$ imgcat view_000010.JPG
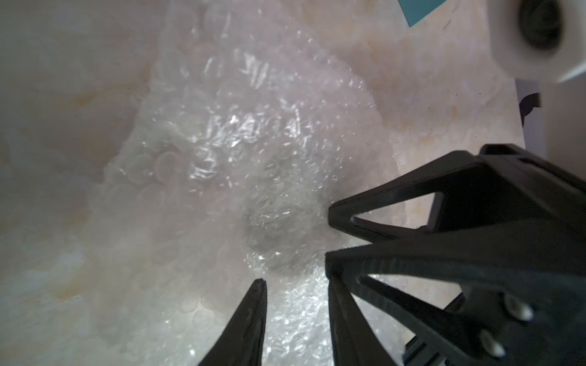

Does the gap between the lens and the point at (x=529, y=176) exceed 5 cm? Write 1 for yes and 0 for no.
1

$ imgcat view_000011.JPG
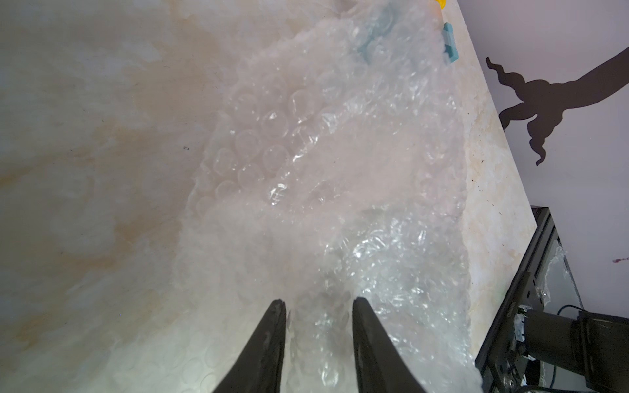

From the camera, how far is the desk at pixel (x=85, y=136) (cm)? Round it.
13

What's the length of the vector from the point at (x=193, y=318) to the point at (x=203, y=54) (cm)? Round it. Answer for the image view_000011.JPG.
18

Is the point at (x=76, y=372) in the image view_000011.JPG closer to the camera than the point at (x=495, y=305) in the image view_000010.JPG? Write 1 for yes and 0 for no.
0

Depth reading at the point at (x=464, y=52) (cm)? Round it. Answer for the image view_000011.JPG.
42

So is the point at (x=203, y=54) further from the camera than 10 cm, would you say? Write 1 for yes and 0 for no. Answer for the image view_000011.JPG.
1

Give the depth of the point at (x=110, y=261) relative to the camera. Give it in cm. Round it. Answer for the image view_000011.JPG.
12

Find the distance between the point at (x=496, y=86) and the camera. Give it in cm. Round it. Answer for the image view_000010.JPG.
36

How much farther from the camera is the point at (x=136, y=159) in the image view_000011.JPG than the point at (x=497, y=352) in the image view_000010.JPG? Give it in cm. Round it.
6

